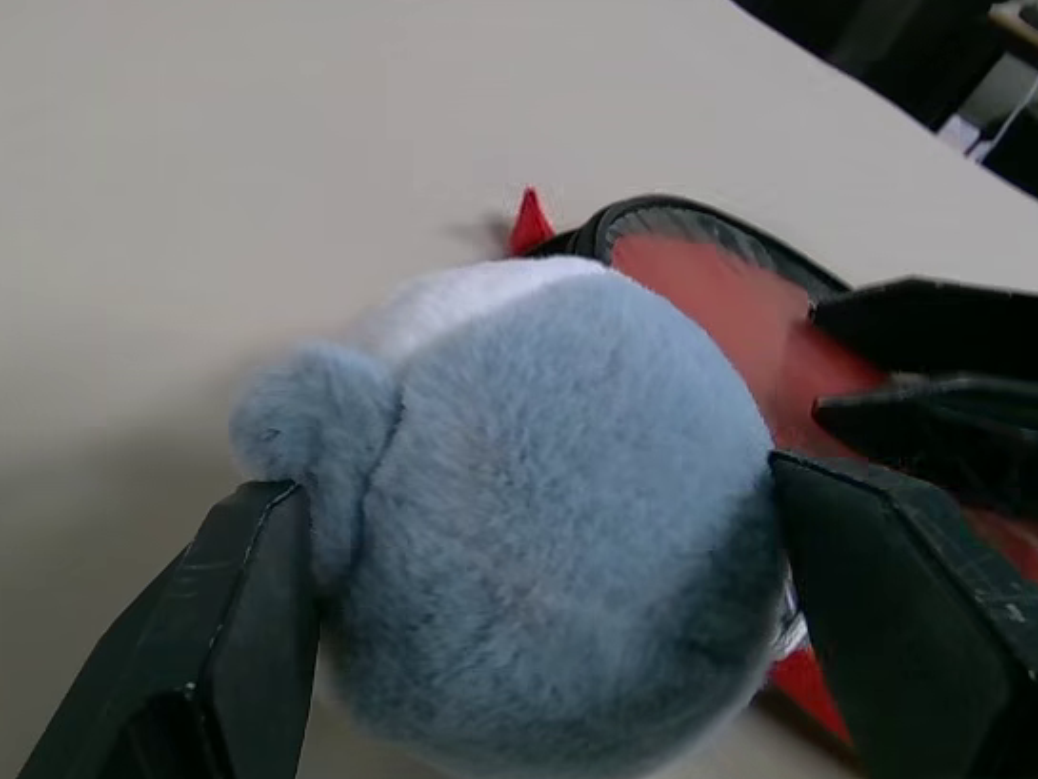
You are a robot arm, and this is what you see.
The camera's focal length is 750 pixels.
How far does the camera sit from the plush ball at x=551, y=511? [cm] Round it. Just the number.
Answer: 9
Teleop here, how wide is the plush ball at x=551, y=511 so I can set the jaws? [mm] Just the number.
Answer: 64
